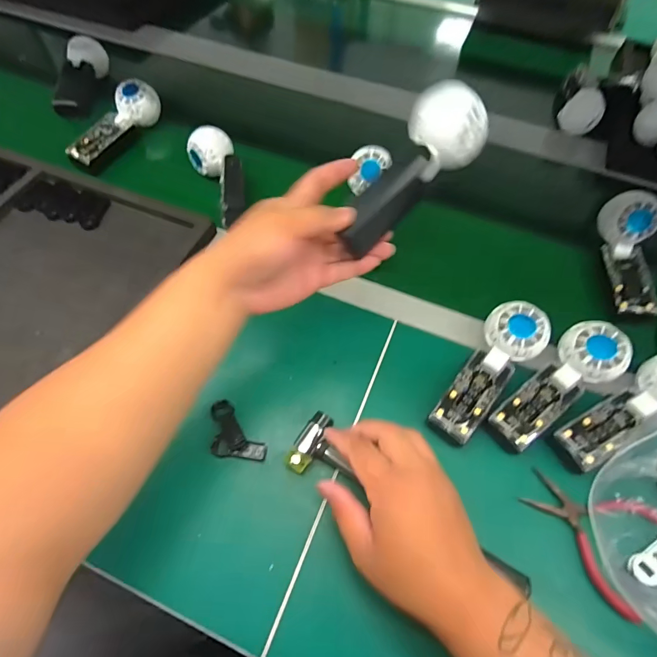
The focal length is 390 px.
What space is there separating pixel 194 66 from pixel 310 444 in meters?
0.833

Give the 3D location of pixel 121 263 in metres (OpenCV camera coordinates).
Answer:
(-0.268, -0.084, 0.508)

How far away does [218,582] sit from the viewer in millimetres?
345

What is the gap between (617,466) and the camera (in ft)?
1.225

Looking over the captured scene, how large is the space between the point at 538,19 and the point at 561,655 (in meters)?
1.143

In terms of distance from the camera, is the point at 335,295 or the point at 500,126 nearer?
the point at 335,295

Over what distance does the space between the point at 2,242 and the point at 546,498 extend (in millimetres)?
694

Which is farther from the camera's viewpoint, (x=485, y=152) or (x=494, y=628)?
(x=485, y=152)

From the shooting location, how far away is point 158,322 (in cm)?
30.0

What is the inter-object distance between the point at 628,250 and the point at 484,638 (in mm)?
478

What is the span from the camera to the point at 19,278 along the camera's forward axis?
1.573ft

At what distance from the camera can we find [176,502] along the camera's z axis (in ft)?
1.208

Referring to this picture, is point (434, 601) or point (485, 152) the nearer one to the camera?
point (434, 601)

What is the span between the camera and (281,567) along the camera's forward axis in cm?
34.9

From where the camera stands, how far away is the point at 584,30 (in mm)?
835

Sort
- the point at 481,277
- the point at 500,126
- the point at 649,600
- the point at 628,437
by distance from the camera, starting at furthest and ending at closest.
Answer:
the point at 500,126, the point at 481,277, the point at 628,437, the point at 649,600

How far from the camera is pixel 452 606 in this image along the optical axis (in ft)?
0.850

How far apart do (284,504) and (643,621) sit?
0.312 metres

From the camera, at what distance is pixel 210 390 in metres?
0.418

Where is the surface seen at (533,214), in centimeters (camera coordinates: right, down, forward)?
(40.9, -22.7, 78.1)

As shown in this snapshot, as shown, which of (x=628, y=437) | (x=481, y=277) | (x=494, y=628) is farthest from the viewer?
(x=481, y=277)

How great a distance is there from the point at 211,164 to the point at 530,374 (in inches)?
19.86

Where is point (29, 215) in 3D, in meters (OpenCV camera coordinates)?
(-0.402, -0.151, 0.527)
